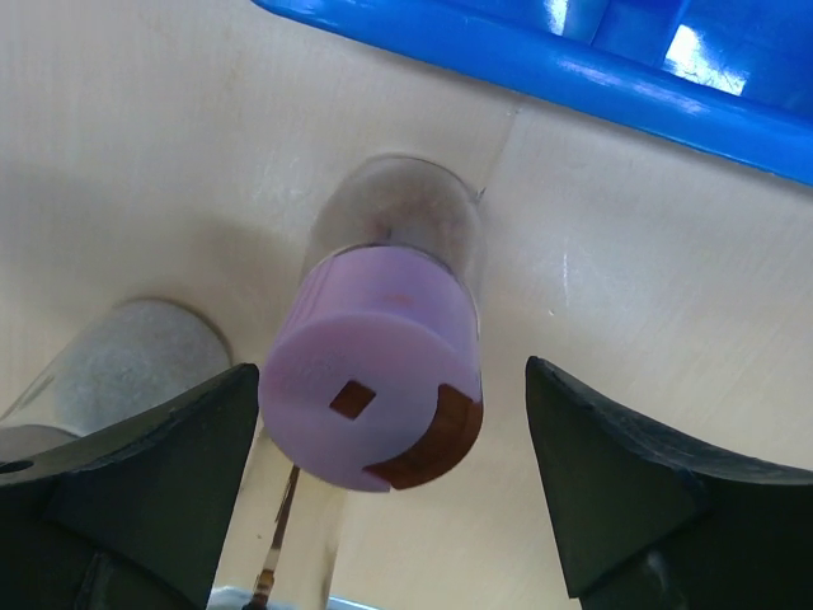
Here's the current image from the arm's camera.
> What about the blue tray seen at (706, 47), within 20 cm of the jaw tips?
Yes.
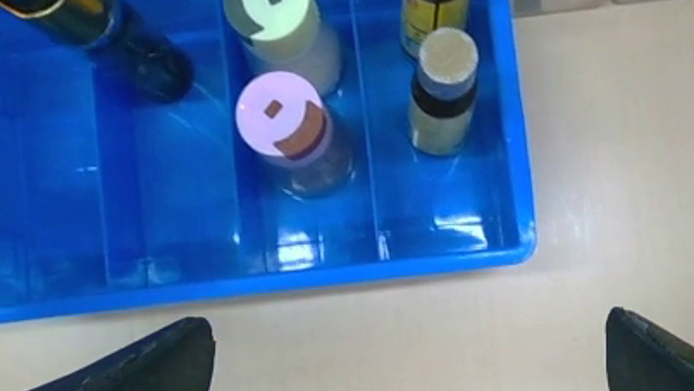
> What about the blue plastic divided tray seen at (130, 202), within 86 cm of the jaw tips?
Yes.
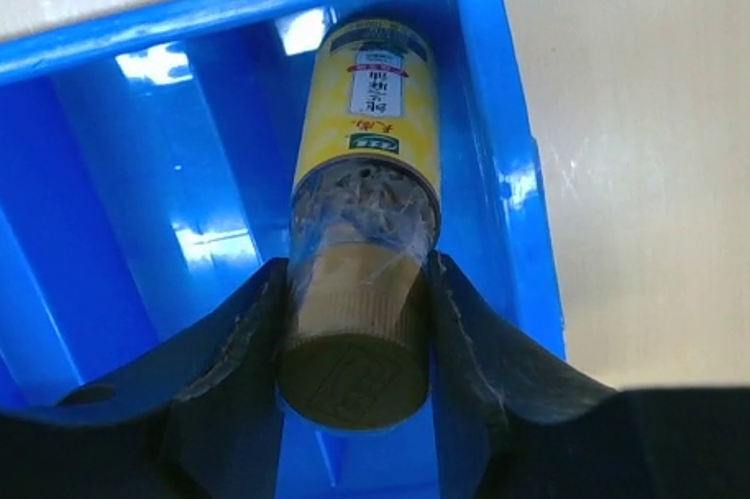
> What about the blue bin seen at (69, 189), within 8 cm of the jaw tips?
No.
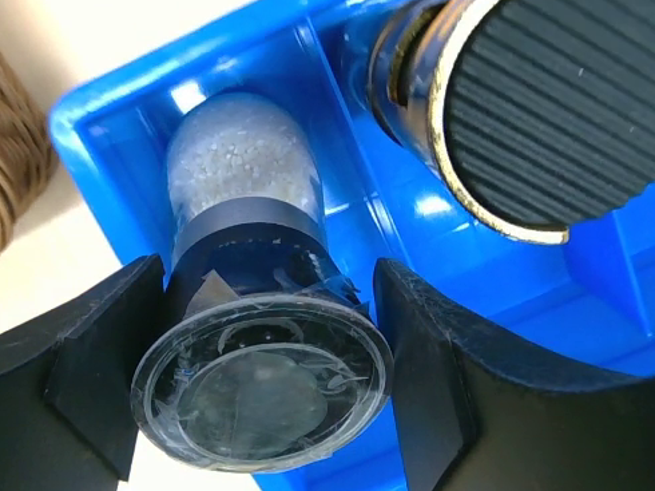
> What about the blue bin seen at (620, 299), within 12 cm of the jaw tips?
No.
